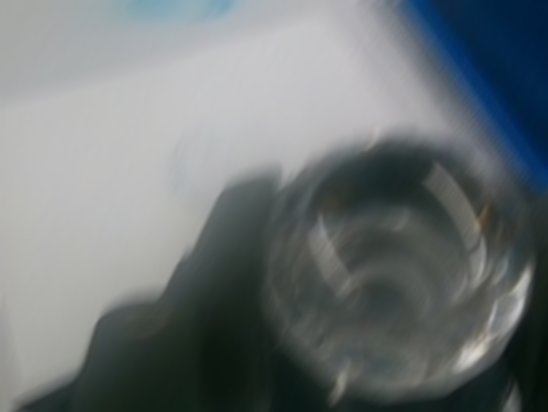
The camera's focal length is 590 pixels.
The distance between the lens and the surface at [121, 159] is 0.216 metres.
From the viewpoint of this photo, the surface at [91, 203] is 0.207 metres away.
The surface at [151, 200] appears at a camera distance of 0.207 metres.
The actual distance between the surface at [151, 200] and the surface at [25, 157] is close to 0.049 metres.
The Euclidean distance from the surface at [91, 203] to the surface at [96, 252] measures 0.019 metres.
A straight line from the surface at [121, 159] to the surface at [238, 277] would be 0.149 metres long.
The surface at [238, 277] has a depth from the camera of 0.078 metres.
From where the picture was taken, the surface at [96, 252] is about 0.198 metres away.
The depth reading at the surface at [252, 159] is 0.214 metres.
